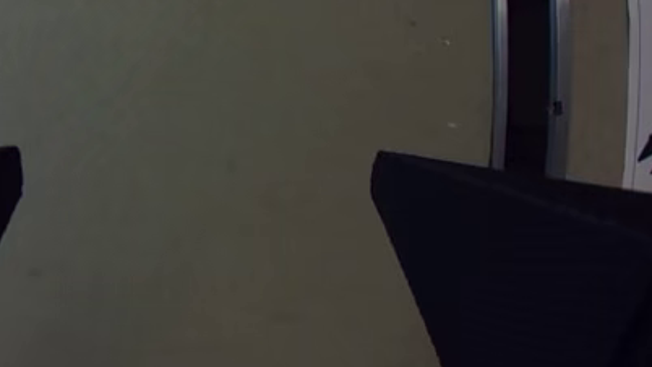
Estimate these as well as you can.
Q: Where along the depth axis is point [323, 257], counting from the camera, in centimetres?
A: Maybe 59.0 centimetres.
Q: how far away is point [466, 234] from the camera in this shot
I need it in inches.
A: It's about 3.3 inches away.
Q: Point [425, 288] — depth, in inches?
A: Estimated at 3.8 inches.
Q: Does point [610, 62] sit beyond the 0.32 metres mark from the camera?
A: yes
